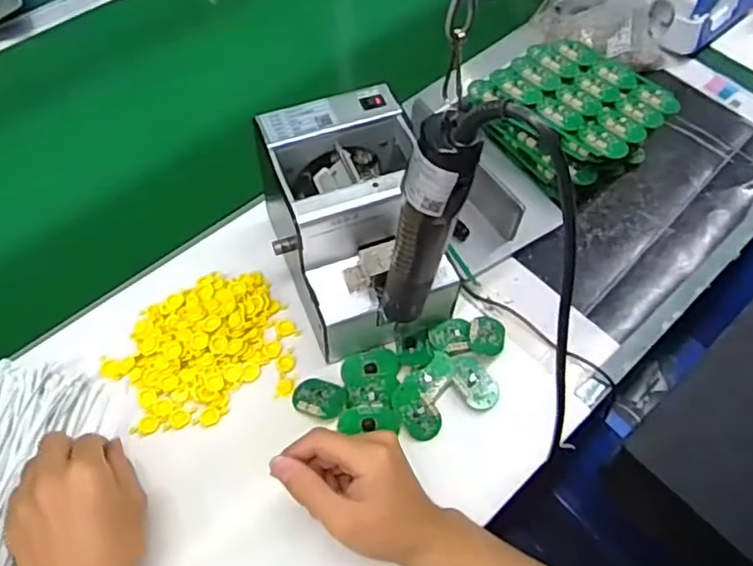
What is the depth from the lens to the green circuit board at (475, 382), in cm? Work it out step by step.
Edges: (453, 356), (491, 408)
True span across the view ≈ 5.7 cm
Apparent span = √((491 - 453)² + (408 - 356)²) = 64 px
Focal length ≈ 640 px
Distance = focal length · true span / apparent span = 640 · 5.7 / 64 = 57.0 cm
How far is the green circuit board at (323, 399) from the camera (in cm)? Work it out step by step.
Edges: (291, 399), (347, 399)
True span across the view ≈ 4.9 cm
Apparent span = 347 - 291 = 56 px
Distance = focal length · true span / apparent span = 640 · 4.9 / 56 = 56.0 cm
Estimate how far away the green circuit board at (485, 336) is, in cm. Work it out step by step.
Edges: (487, 316), (487, 356)
True span across the view ≈ 3.8 cm
Apparent span = 356 - 316 = 40 px
Distance = focal length · true span / apparent span = 640 · 3.8 / 40 = 60.8 cm
